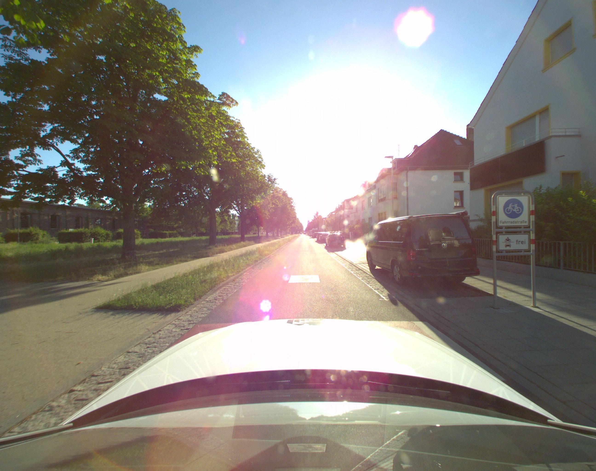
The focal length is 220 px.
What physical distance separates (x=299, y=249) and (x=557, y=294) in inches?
676

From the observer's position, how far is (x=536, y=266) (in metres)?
6.70

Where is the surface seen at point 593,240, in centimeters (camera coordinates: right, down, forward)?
(703, 15, 539)

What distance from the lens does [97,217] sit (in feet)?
163

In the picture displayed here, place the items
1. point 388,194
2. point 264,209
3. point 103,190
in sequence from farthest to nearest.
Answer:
point 264,209 > point 388,194 > point 103,190

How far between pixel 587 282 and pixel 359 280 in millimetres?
5404

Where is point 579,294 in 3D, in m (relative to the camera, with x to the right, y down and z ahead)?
(6.01, 1.29, 4.84)

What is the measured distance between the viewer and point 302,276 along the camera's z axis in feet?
25.9

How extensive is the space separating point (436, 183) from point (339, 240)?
429 inches

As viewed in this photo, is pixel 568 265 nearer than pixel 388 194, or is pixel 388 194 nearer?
pixel 568 265

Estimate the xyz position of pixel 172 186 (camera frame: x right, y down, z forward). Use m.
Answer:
(-9.34, -3.36, 16.04)

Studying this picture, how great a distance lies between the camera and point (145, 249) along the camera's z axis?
1654cm

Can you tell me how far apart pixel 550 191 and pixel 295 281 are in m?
8.24

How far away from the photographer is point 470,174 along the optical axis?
11.8m

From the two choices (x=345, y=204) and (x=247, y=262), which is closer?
(x=247, y=262)

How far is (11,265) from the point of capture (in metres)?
9.48

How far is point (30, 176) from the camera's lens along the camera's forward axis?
8.38 m

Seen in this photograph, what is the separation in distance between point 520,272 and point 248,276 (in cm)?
909

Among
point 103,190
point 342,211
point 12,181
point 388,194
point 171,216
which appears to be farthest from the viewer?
point 342,211

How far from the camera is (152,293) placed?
5.46 metres

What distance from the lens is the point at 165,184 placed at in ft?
45.0

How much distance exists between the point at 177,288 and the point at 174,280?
4.21 feet

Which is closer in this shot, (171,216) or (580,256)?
(580,256)
